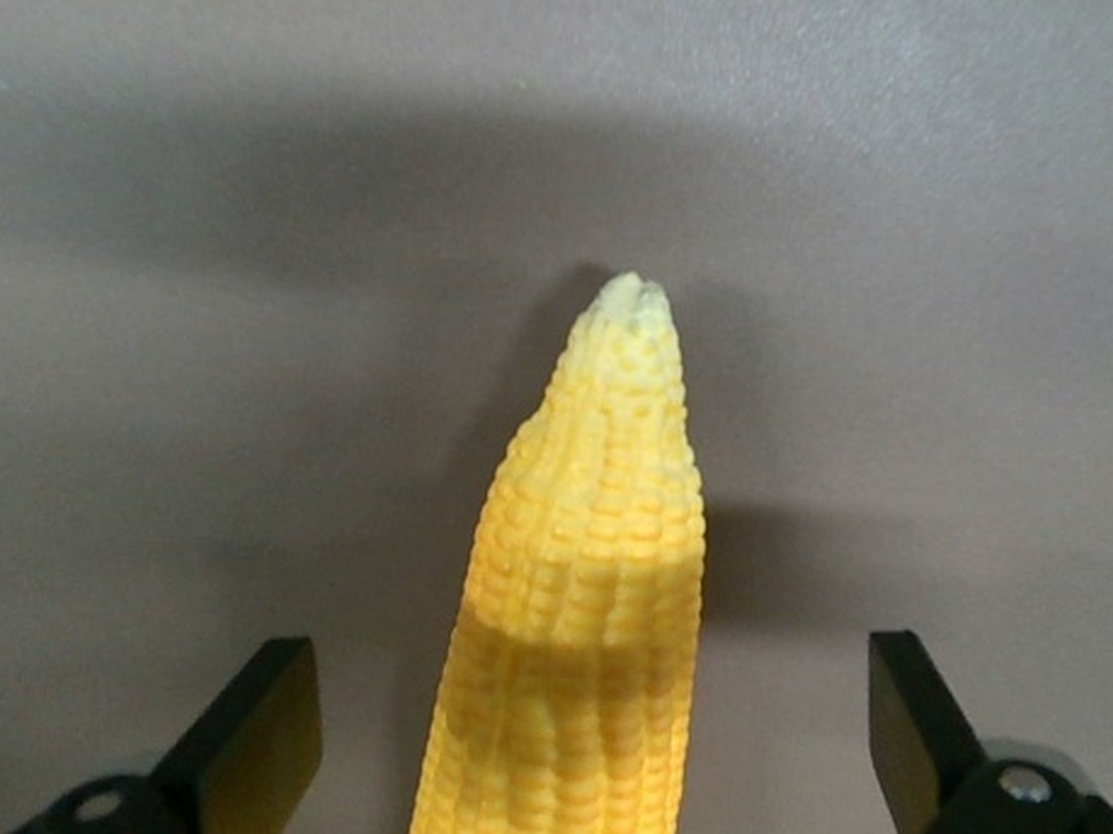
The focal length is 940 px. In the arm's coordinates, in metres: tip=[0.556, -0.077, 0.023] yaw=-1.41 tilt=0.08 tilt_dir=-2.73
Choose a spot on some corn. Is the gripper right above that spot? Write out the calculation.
Corn: pixel (551, 772)
Where the gripper would land: (596, 645)
Offset right in the image ≈ -0.007 m
Offset up in the image ≈ -0.012 m
Image right, in the arm's axes = (cos(yaw), sin(yaw)) = (cos(-1.41), sin(-1.41)) = (0.160, -0.987)
Image up, in the arm's axes = (-sin(yaw), cos(yaw)) = (0.987, 0.160)
Move = offset right * image right + offset up * image up = -0.007 * (0.160, -0.987) + (-0.012) * (0.987, 0.160) = (-0.013, 0.005) m
Target = tip + move = (0.556, -0.077) + (-0.013, 0.005) = (0.543, -0.072) m
Length of the move = sqrt((-0.013)^2 + 0.005^2) = 0.014 m
Lined up (within 0.02 m)? 0.014 < 0.02, so yes
